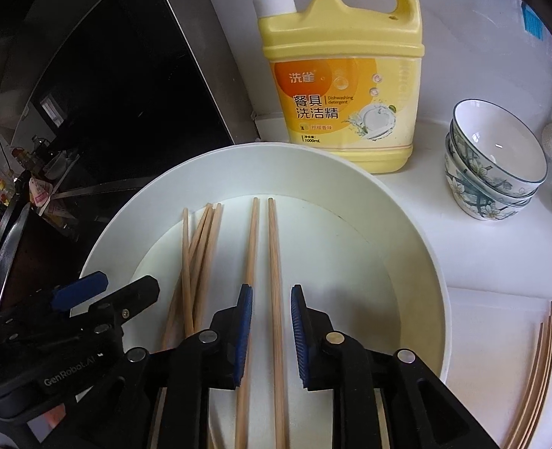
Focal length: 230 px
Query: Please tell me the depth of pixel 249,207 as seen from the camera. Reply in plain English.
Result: The camera sees pixel 249,207 at a depth of 228 mm.
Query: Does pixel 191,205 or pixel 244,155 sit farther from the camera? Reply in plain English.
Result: Ranking pixel 191,205 and pixel 244,155 by depth, the farther comes out as pixel 191,205.
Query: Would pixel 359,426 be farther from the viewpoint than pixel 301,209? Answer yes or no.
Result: No
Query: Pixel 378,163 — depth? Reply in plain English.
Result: From the lens, pixel 378,163 is about 230 mm away.
